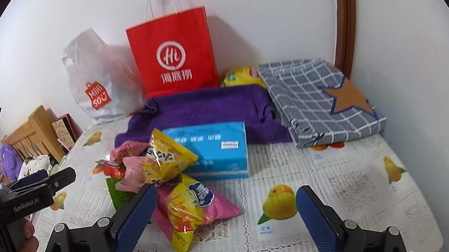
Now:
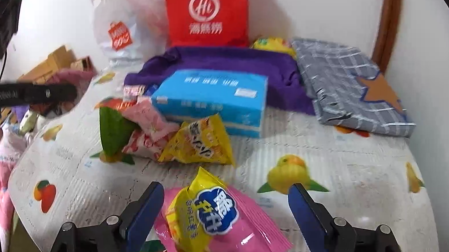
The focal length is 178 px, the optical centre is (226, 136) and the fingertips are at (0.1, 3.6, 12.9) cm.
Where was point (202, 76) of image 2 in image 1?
[188, 133]
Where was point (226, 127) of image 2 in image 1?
[219, 175]
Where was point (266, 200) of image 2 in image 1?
[266, 228]
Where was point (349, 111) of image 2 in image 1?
[321, 131]
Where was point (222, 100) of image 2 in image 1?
[212, 155]
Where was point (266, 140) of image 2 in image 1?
[255, 177]
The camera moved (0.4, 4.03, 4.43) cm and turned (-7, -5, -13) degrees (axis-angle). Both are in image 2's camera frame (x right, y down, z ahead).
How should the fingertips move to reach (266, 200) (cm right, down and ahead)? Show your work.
In image 1: (266, 228)
Lens distortion: too large to triangulate
Estimated depth ≈ 18.4 cm
Right of the camera ≈ 4.4 cm
Down from the camera ≈ 7.1 cm
From the fingertips = (right, down, depth) - fingertips = (4.4, 7.1, 18.4) - (0.1, 3.6, 12.9) = (4.3, 3.5, 5.5) cm
Would the fingertips close on that exact spot? no
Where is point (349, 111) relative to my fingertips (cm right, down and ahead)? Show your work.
In image 1: (321, 131)
Lens distortion: too large to triangulate
Estimated depth ≈ 24.4 cm
Right of the camera ≈ 20.6 cm
Down from the camera ≈ -4.2 cm
From the fingertips = (right, down, depth) - fingertips = (20.6, -4.2, 24.4) - (0.1, 3.6, 12.9) = (20.5, -7.8, 11.5) cm
Would the fingertips close on that exact spot? no
